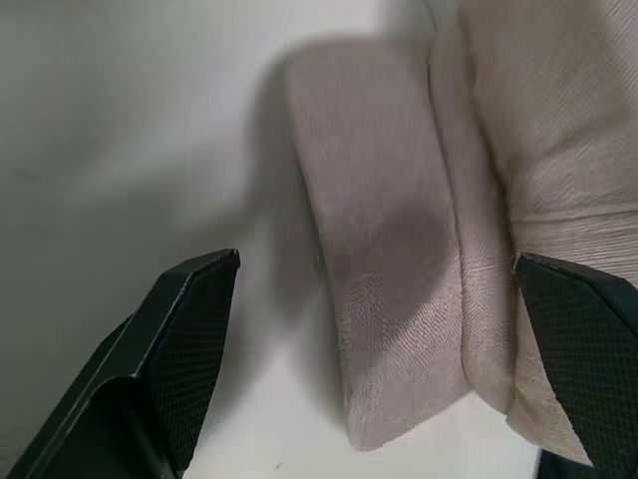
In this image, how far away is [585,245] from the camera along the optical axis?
0.333 ft

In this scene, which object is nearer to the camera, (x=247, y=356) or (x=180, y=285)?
(x=180, y=285)

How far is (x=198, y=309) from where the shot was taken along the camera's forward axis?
0.07 meters

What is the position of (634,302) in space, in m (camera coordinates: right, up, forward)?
(0.056, -0.011, 0.067)

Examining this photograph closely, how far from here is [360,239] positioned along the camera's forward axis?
0.373 feet

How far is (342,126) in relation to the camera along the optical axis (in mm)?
119

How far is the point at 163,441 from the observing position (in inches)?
2.50

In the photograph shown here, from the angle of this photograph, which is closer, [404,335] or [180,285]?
[180,285]

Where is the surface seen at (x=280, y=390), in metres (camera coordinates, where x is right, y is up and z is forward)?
(-0.010, -0.047, 0.122)

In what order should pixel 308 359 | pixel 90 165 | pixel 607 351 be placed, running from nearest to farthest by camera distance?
pixel 607 351
pixel 90 165
pixel 308 359

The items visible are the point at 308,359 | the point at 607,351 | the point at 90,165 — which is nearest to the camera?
the point at 607,351

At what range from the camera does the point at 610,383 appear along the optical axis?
0.07 metres

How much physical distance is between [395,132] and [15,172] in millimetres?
100

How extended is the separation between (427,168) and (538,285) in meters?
0.05

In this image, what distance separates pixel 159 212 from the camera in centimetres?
10.5

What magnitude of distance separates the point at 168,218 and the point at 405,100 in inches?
3.26

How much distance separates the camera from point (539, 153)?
0.350 ft

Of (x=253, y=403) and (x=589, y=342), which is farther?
(x=253, y=403)

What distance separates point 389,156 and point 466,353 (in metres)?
0.07

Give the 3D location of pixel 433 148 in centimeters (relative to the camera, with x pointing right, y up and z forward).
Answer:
(3.9, 2.9, 12.6)

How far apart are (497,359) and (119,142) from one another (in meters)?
0.13

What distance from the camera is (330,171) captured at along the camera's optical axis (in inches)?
4.53

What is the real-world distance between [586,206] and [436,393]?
76mm
